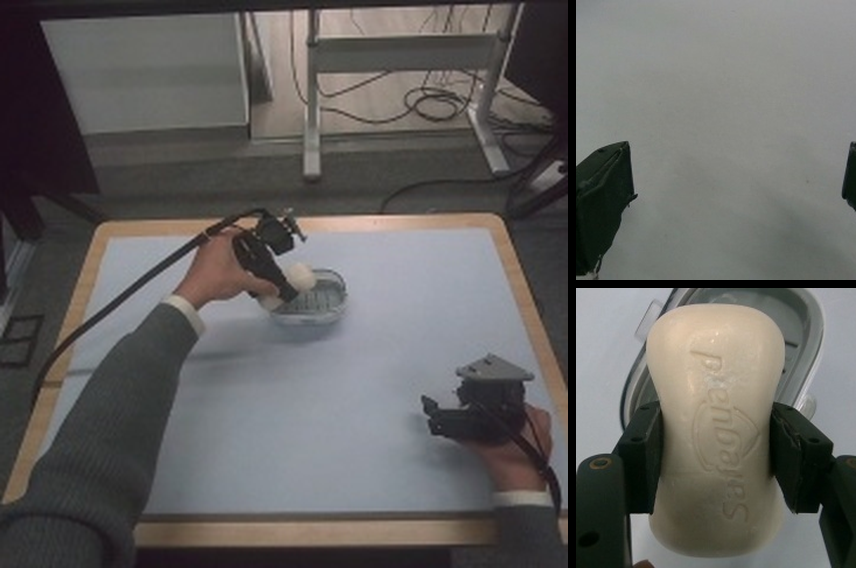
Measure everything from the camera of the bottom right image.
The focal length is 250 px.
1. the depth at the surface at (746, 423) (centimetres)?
Somewhere near 9.1 cm.
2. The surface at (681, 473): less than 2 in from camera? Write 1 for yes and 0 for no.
0
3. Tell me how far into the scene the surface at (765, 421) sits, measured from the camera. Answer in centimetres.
The surface at (765, 421) sits about 9.5 cm away.
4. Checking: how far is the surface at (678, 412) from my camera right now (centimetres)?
That's 9.0 cm.
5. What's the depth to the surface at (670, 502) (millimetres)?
It's roughly 94 mm from the lens.
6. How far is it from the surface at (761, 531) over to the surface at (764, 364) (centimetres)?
roughly 6.1 cm
